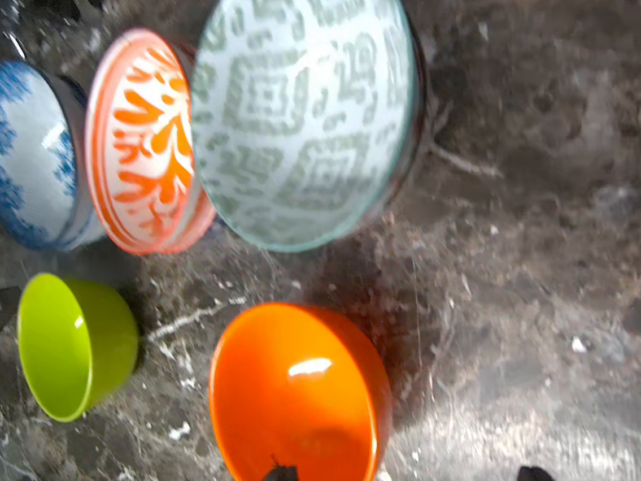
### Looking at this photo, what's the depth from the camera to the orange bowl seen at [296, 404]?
The orange bowl seen at [296, 404] sits about 9.8 in away.

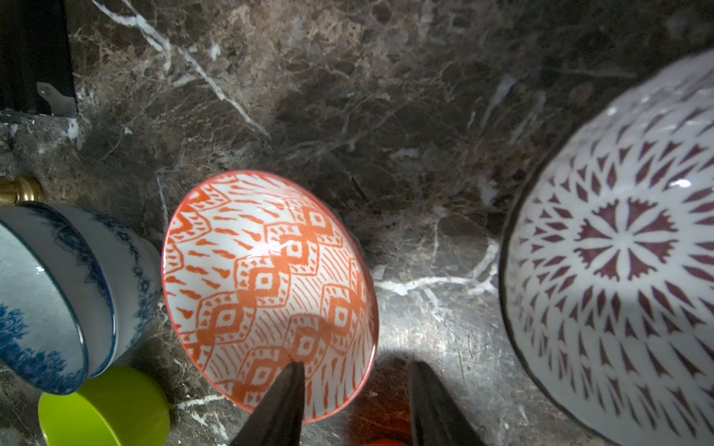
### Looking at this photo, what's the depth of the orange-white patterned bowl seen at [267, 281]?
The orange-white patterned bowl seen at [267, 281] sits about 5.9 in away.

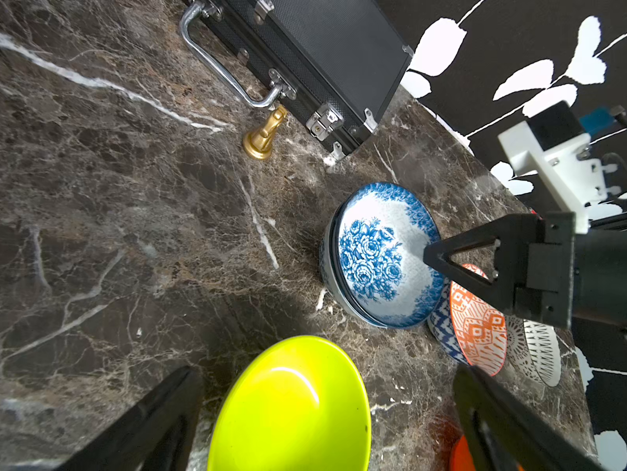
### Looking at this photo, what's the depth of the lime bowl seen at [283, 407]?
The lime bowl seen at [283, 407] sits about 8.1 in away.

